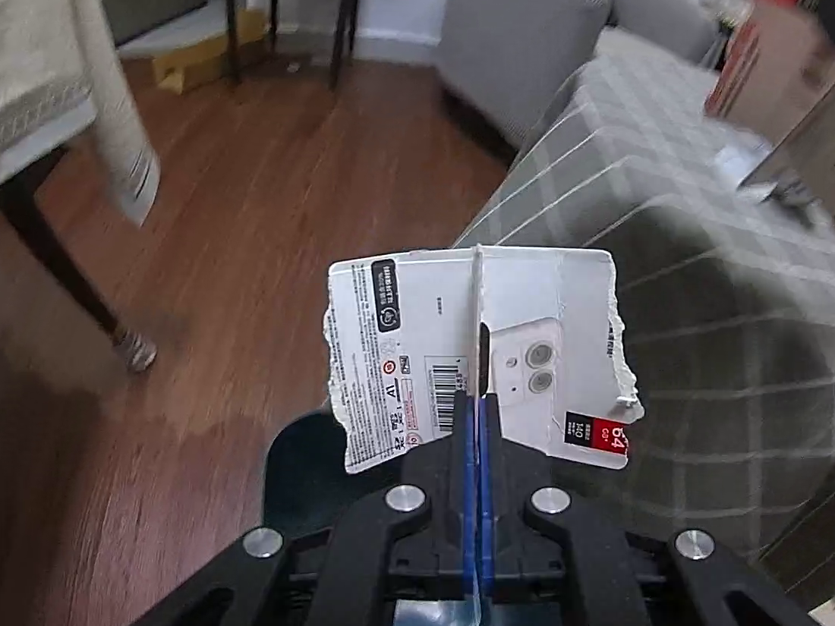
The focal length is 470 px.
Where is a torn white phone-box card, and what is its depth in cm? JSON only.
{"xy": [419, 347], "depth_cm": 14.6}
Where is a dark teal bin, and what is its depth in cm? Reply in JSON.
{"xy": [297, 469], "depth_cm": 36.8}
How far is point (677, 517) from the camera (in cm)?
20.3
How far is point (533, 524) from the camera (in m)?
0.074
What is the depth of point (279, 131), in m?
1.117
